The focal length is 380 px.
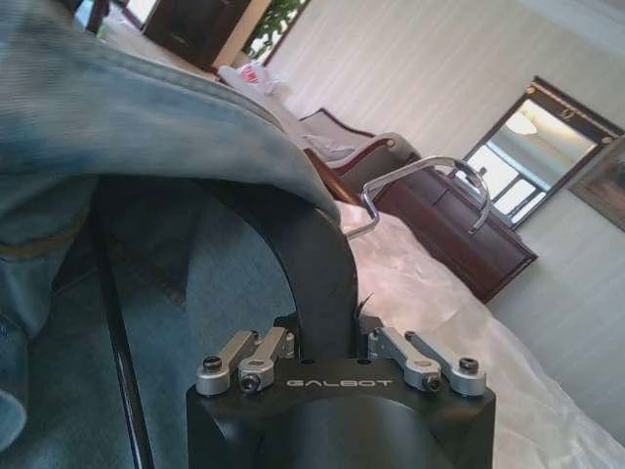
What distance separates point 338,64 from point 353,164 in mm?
1475

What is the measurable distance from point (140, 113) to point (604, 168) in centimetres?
344.6

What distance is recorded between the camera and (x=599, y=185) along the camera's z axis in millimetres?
2769

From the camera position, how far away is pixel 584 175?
281.1 cm

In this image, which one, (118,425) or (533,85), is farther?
(533,85)

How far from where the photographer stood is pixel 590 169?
109.90 inches

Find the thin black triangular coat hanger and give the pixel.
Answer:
(317,249)

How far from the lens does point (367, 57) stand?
3.695 m

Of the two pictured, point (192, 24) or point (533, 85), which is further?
point (192, 24)

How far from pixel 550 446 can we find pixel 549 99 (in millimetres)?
2941

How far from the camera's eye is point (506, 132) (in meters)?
3.049

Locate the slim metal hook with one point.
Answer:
(398, 174)

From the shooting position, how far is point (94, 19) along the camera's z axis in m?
2.628

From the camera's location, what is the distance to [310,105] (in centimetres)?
399.5

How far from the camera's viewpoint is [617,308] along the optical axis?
2713 millimetres

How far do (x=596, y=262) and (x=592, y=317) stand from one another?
0.404m

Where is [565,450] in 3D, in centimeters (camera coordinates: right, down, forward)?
(53.6, 44.6, 78.7)

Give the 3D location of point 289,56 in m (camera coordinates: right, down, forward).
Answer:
(-0.204, -1.962, 4.128)

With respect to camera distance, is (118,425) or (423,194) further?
(423,194)
